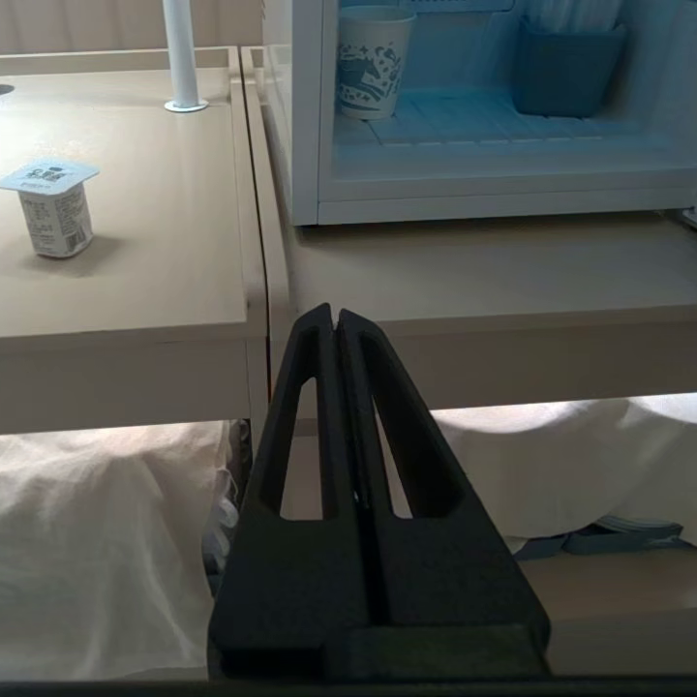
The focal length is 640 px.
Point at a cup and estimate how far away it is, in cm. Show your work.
Location: (52, 204)
Edges: (36, 160), (87, 246)
Size in the image = sqrt((87 - 36)^2 + (246 - 160)^2) = 100 px
Real size: about 7.8 cm
Distance from the camera = focal length * real size / size in the image = 640 * 7.8 / 100 = 49.9 cm
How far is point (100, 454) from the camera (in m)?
0.73
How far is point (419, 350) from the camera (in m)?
0.48
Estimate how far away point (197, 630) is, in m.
0.76
